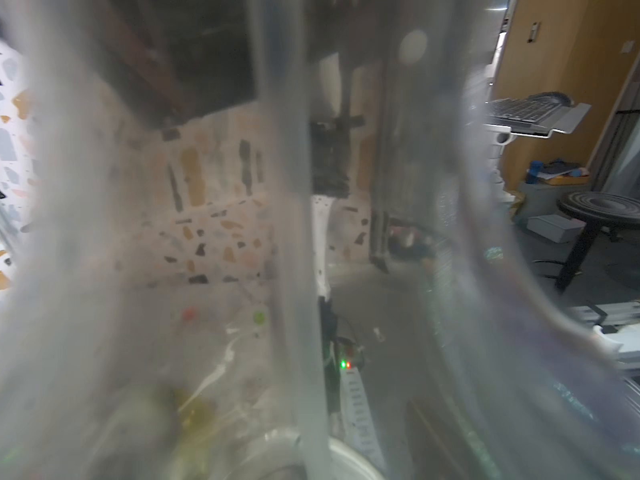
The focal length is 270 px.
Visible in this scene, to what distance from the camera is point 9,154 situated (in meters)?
0.570

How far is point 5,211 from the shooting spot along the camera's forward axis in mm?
616

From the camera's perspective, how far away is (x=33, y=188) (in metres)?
0.494

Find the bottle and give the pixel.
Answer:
(288,250)

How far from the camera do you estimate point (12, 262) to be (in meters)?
0.645
